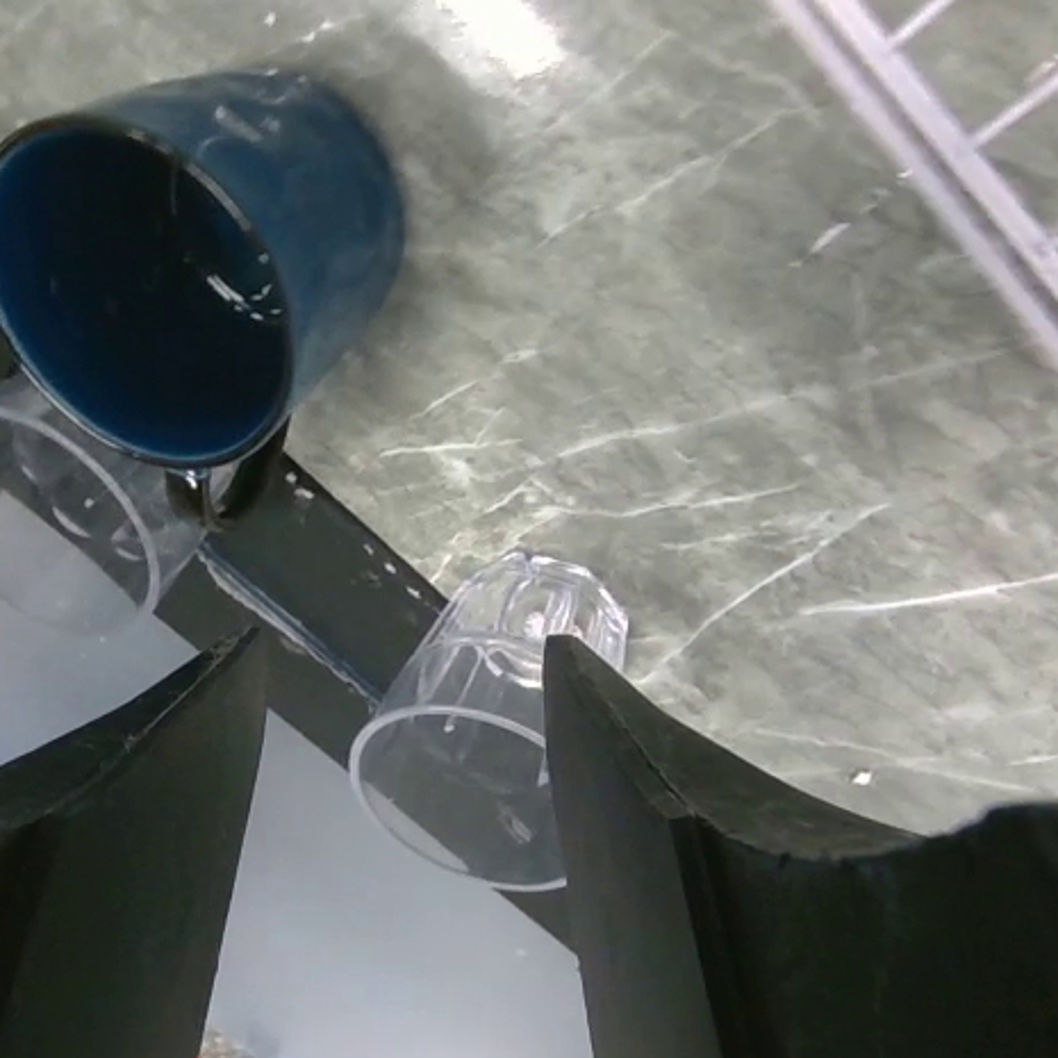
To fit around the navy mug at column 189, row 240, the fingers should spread 8.9cm.
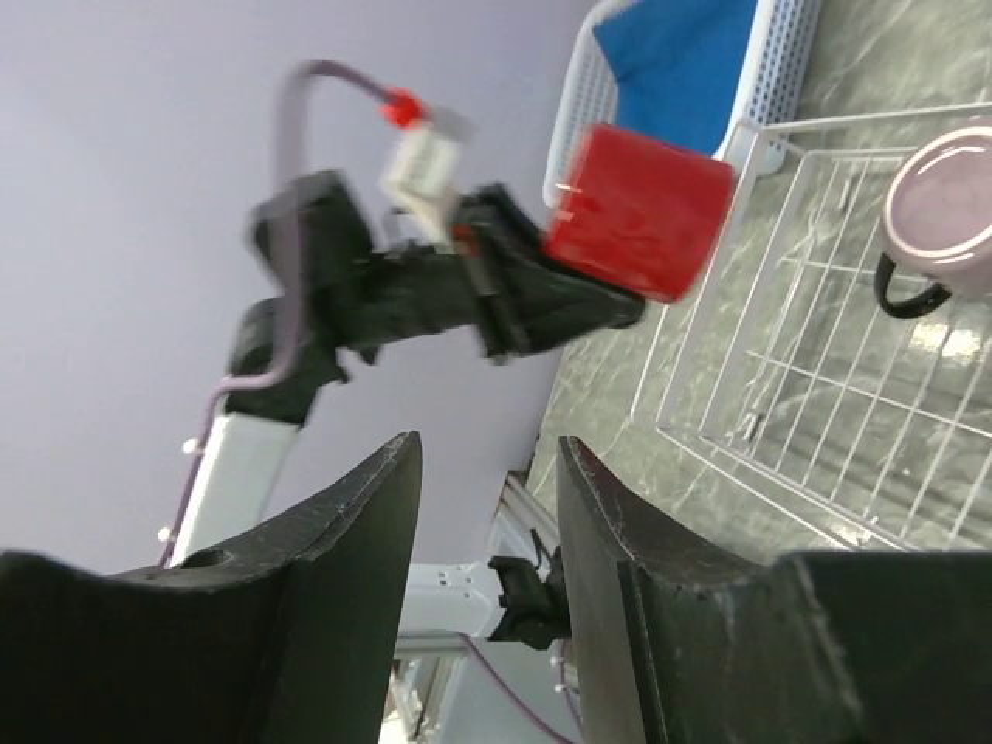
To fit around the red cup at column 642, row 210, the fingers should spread 8.9cm.
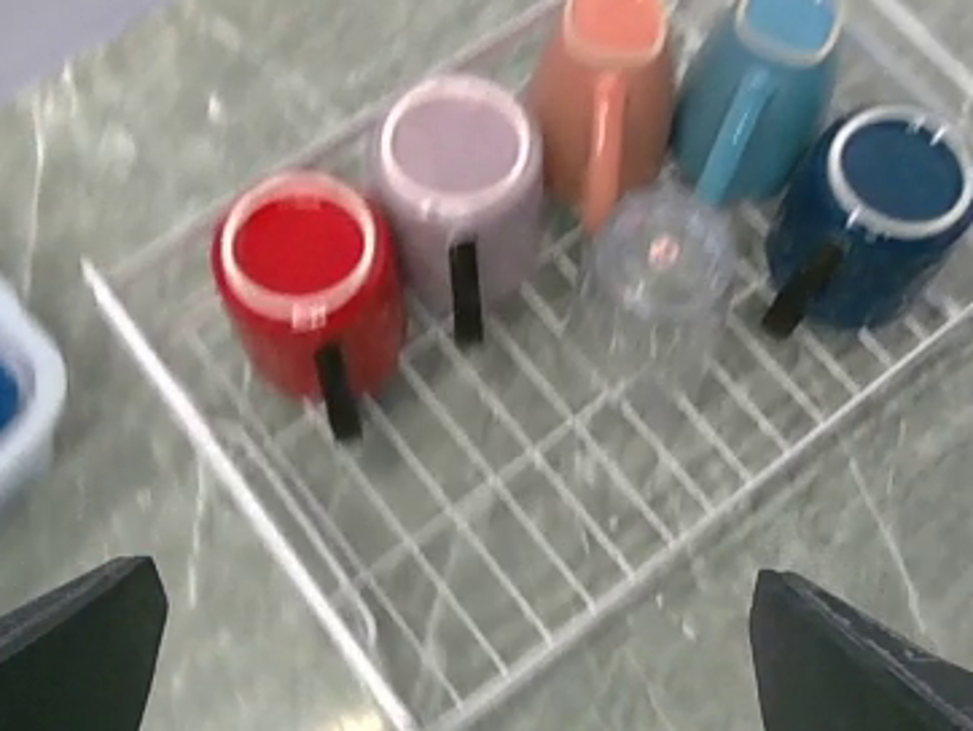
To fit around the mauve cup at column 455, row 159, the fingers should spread 7.5cm.
